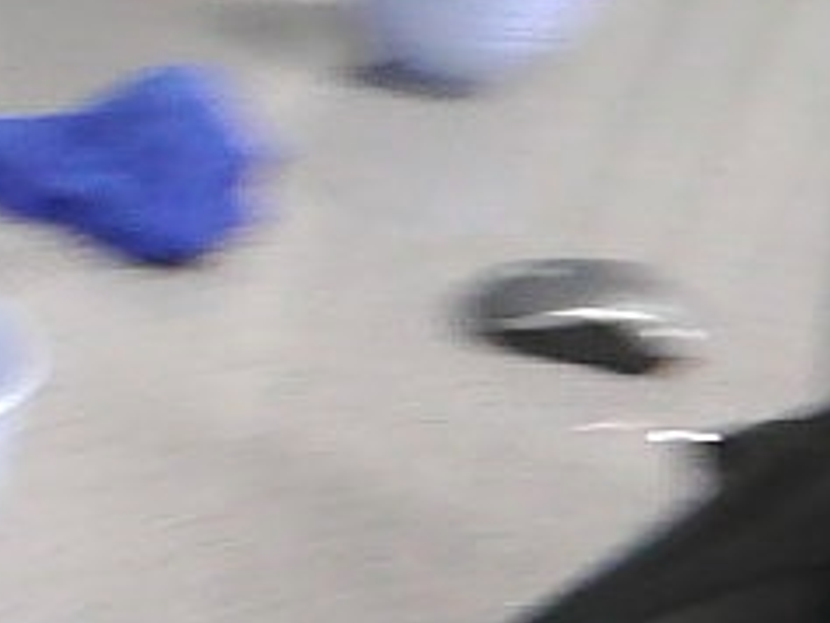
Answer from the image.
Sharing only one half of the picture, left or right, which half would mostly leave out the blue cloth at <141, 169>?
Right
After flipping this image so left swaps with right, is the blue cloth at <141, 169> on the right or left?
Right
If you stood where the camera is, facing the same way, which way, left or right, would you turn your head to look straight at the dark mouse at <611, 313>?
Right
